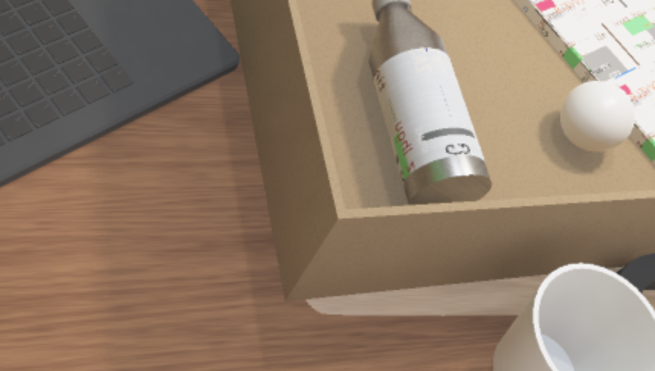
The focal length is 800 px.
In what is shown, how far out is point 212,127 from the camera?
0.57m

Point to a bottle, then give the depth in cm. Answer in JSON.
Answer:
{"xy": [423, 107], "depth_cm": 55.8}

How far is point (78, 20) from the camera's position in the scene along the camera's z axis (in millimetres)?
568

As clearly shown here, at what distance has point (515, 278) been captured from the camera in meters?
0.58

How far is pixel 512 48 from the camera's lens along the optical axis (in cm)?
69.2

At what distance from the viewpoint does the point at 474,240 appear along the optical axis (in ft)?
1.62

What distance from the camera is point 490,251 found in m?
0.52

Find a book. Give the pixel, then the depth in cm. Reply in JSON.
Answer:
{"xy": [643, 52], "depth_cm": 71.5}
